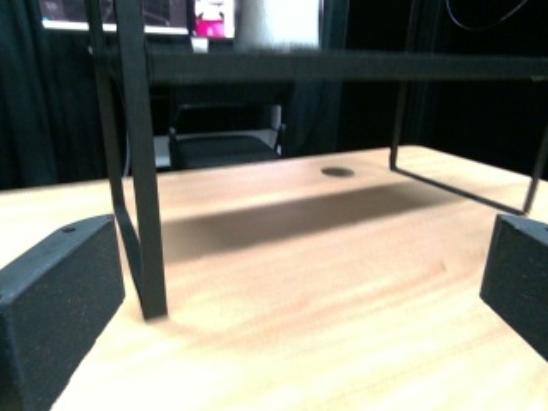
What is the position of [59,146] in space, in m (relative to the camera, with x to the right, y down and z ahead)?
(-1.072, -0.295, 1.814)

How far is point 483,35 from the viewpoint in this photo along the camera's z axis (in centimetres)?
122.9

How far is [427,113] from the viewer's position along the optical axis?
140.8 cm

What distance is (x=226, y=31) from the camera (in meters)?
1.827

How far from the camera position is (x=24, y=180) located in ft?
5.853

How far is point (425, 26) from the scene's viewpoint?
4.349 feet

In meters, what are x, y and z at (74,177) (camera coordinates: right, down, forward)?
(-1.036, -0.147, 1.893)

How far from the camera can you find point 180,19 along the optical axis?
68.66 inches

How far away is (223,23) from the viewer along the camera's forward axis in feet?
5.940

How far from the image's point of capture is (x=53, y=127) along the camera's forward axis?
69.90 inches

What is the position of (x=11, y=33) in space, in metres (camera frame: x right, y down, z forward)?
(-1.160, -0.760, 1.594)

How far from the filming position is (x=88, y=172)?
1915 mm
